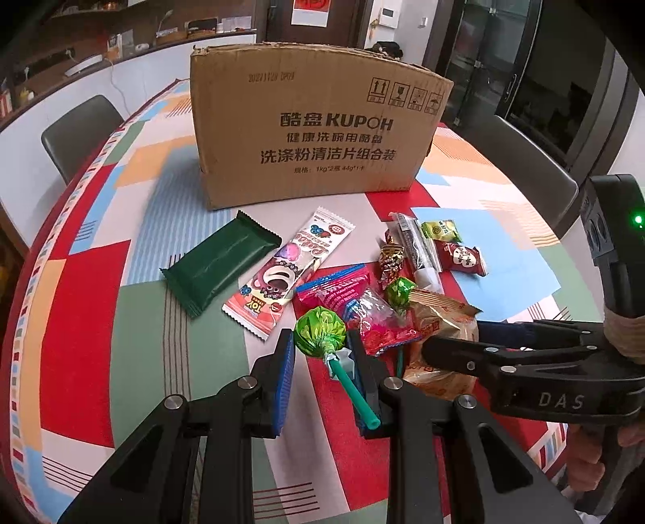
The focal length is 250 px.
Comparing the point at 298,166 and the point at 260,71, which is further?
the point at 298,166

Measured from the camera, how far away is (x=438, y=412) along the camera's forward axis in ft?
0.212

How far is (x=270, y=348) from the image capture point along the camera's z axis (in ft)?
0.505

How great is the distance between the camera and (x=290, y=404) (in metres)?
0.134

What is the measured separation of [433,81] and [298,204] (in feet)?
0.592

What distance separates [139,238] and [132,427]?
169 millimetres

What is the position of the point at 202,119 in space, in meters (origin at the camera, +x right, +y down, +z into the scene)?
(-0.085, -0.113, 0.140)

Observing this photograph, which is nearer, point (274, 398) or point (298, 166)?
point (274, 398)

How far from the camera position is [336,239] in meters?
0.204

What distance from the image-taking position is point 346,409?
0.136 meters

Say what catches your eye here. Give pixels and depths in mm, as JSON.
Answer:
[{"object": "green lollipop", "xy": [321, 333], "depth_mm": 110}]

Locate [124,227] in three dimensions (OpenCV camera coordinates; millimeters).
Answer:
(-204, -48, 197)

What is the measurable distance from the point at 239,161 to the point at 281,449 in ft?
0.692

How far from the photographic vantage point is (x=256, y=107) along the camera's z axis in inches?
5.82

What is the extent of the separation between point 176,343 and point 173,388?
32 mm

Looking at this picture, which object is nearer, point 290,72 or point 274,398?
point 274,398

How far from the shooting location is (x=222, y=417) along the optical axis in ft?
0.197

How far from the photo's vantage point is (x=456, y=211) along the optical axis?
0.276m
